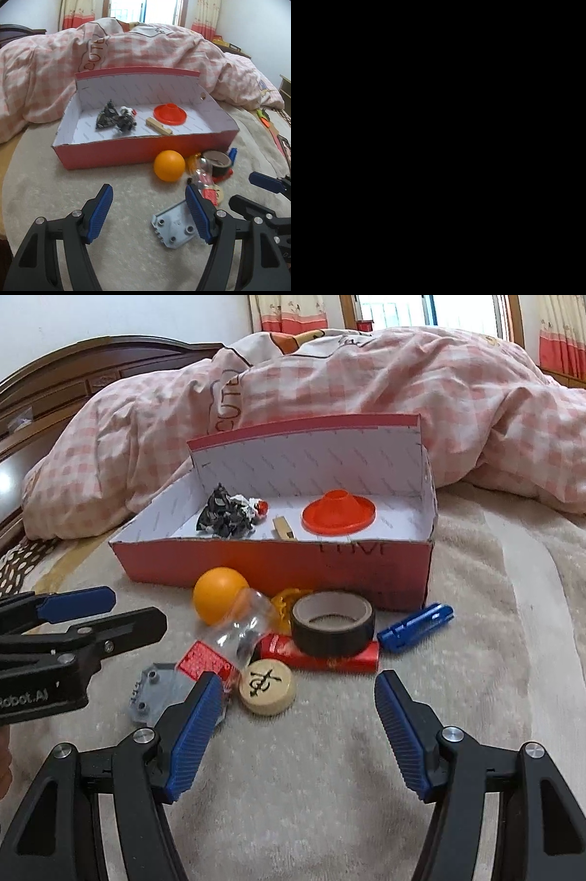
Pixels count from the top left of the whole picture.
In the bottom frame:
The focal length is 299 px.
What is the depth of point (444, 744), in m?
0.068
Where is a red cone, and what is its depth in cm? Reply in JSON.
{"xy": [339, 514], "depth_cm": 25.9}
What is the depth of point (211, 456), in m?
0.325
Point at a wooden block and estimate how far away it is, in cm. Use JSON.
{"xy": [284, 528], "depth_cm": 25.8}
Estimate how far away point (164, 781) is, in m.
0.059
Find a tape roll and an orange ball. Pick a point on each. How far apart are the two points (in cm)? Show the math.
Tape roll: at (333, 630), depth ≈ 14.9 cm
Orange ball: at (218, 593), depth ≈ 18.1 cm
Offset across the image ≈ 7.0 cm
Depth offset = 18.1 − 14.9 = 3.2 cm
Total distance = √(offset across the image² + depth offset²) = √(7.0² + 3.2²) = 7.7 cm
